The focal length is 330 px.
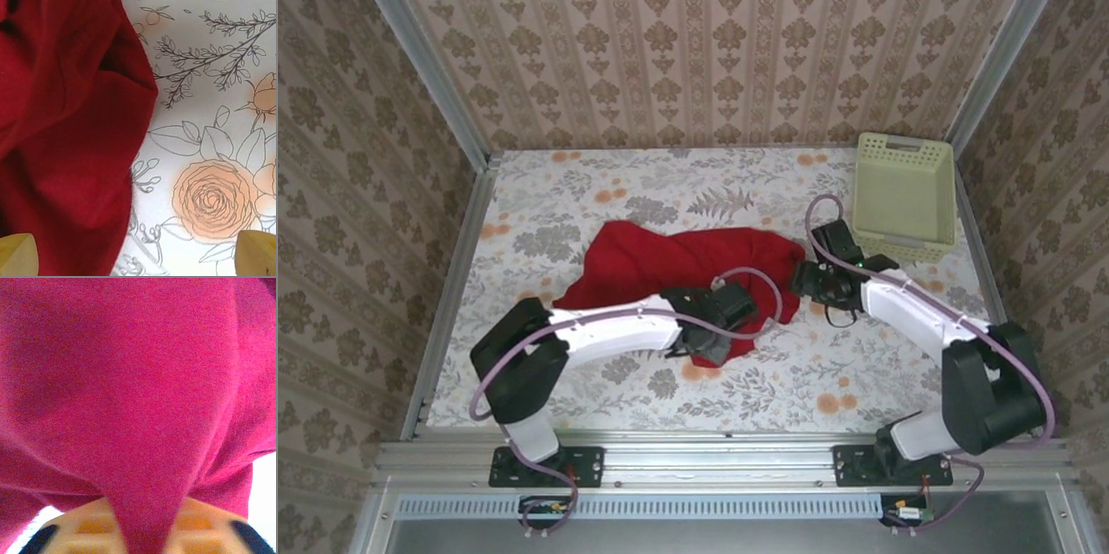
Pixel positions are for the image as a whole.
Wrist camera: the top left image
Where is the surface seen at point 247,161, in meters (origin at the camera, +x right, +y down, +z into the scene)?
(0.051, 0.011, 0.153)

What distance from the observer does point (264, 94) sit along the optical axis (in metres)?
0.149

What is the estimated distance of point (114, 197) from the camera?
0.159 meters

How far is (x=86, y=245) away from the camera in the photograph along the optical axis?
6.15 inches

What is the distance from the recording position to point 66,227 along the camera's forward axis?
0.155 m

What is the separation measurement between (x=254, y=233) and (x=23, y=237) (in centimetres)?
6.2

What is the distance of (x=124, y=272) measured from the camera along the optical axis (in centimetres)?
16.8

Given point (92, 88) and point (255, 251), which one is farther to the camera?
point (92, 88)

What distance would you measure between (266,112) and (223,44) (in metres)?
0.037

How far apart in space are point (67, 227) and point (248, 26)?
0.127 meters

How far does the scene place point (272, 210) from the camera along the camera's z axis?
0.152 m

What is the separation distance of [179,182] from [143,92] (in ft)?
0.155

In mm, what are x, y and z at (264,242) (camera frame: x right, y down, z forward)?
(31, 26, 83)

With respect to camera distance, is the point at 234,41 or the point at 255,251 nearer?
the point at 255,251

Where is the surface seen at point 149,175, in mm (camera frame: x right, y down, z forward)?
(6, 18, 163)

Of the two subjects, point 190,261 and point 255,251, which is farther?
point 190,261

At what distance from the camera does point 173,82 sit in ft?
0.517

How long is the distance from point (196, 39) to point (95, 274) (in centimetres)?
12.0

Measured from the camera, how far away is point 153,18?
15.8 centimetres

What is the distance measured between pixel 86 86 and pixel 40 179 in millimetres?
51

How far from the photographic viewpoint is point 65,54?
126mm
